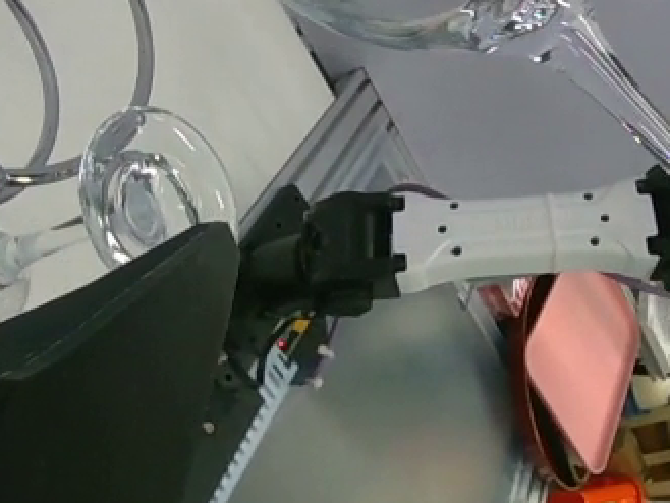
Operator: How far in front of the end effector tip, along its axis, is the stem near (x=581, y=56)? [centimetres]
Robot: about 5.0 cm
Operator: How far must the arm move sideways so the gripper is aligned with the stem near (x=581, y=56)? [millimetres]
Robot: right: 29 mm
